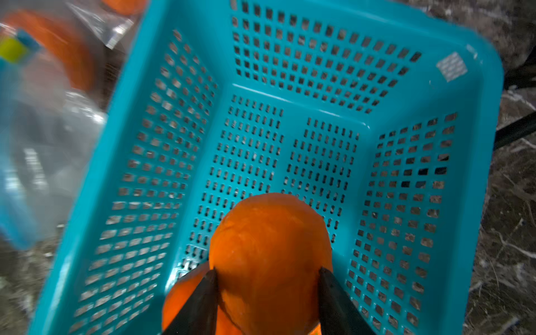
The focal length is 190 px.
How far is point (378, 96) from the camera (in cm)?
19.9
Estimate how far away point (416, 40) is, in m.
0.14
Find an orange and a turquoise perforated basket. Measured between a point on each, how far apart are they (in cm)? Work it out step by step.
Orange: at (270, 246), depth: about 8.4 cm
Turquoise perforated basket: at (335, 102), depth: about 22.3 cm
Offset across the image: about 13.5 cm
Depth offset = 22.3 - 8.4 = 13.9 cm
Distance = sqrt(offset across the image^2 + depth offset^2) = sqrt(13.5^2 + 13.9^2) = 19.4 cm
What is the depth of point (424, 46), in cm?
14.3
